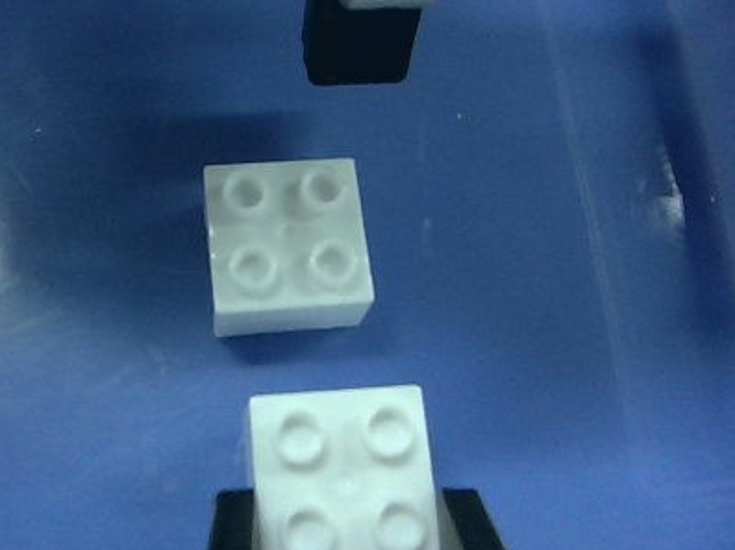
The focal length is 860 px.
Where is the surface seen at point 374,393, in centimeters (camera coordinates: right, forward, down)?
(0.1, 15.9, 2.1)

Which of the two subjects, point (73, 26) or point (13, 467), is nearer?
point (13, 467)

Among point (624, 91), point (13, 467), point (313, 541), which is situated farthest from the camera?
point (624, 91)

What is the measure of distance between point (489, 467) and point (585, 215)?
0.212 feet

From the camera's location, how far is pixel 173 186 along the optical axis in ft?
0.64

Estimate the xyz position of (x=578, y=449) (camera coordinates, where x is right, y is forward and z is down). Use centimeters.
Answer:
(4.5, 19.2, 3.7)

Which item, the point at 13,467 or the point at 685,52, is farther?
the point at 685,52

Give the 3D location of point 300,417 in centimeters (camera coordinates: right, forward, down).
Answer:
(-1.2, 15.5, 2.5)

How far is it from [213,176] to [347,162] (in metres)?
0.03

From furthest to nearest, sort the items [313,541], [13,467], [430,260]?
[430,260] > [13,467] > [313,541]

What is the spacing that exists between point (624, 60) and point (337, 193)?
0.10m

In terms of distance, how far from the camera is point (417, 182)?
0.20 m

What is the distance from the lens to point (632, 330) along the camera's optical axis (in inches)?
7.98

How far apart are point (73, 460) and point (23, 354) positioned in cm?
2.5

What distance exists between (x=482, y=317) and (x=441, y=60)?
0.07 meters

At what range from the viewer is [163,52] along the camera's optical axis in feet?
0.67

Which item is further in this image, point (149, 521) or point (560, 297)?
point (560, 297)

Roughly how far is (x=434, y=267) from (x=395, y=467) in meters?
0.06

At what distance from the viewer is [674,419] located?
19.8 cm

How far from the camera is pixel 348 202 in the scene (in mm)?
179

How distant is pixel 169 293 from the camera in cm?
18.7

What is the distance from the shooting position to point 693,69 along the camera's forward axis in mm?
227

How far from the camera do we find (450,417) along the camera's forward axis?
189 millimetres
